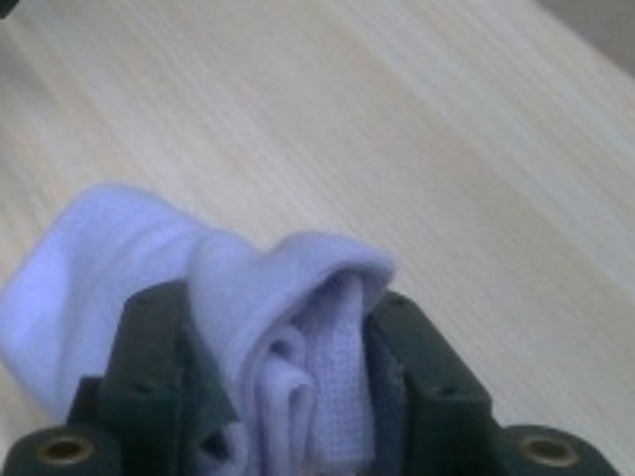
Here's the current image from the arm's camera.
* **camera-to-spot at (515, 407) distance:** 6.8 in
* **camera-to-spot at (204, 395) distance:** 3.3 in
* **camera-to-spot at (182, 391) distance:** 3.0 in
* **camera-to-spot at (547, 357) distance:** 7.1 in
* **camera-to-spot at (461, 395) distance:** 3.0 in
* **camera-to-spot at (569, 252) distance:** 7.7 in
